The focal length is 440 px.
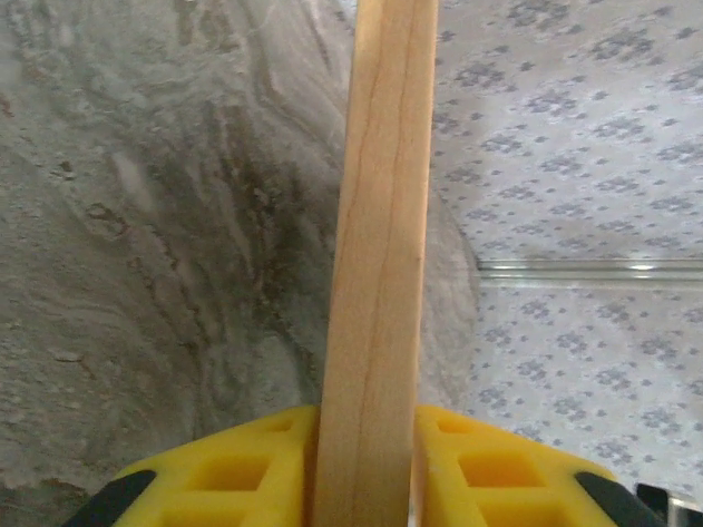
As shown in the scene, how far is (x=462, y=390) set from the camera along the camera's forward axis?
2.405 ft

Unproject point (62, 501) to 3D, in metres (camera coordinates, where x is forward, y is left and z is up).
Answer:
(0.199, 0.132, -0.109)

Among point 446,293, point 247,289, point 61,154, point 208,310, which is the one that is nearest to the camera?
point 61,154

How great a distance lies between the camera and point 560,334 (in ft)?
2.581

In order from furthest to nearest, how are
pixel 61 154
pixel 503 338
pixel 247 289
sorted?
pixel 503 338, pixel 247 289, pixel 61 154

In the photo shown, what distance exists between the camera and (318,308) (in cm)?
37.3

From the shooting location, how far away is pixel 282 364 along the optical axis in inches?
13.06

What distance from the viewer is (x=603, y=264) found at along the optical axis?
768 mm

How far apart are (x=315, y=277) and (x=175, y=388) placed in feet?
0.495

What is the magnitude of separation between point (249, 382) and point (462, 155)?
42.0 cm

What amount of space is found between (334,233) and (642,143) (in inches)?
14.98

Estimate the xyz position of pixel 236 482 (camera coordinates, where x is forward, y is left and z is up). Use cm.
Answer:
(7.1, 1.9, -3.6)

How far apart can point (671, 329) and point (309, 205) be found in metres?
0.680

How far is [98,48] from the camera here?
213 mm

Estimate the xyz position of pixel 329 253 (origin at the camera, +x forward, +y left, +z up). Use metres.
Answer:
(0.387, 0.020, 0.009)

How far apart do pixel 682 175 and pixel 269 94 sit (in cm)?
51.4

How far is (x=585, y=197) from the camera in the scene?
2.006ft

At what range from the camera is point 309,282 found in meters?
0.362

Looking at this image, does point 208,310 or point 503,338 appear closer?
point 208,310

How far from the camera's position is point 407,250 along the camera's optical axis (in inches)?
2.94

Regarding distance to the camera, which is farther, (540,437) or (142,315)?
(540,437)

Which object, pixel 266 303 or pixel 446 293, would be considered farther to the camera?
pixel 446 293

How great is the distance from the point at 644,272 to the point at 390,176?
83.4cm
